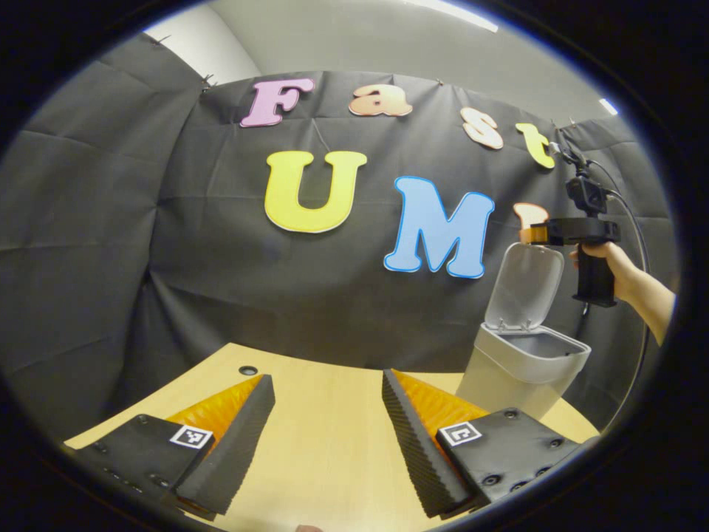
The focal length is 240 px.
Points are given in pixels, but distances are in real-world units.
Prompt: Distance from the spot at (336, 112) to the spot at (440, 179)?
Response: about 0.518 m

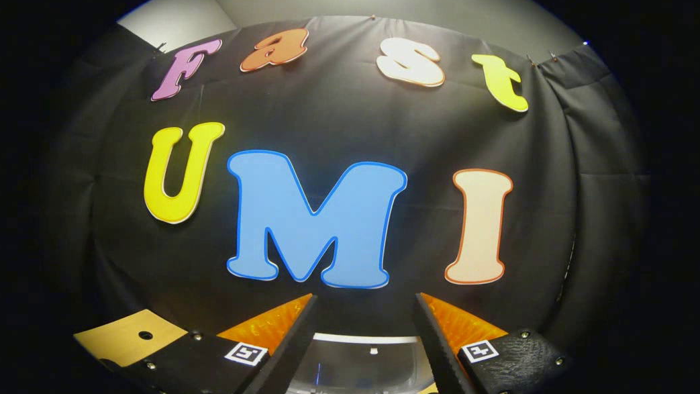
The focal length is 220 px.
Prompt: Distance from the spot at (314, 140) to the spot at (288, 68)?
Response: about 0.268 m

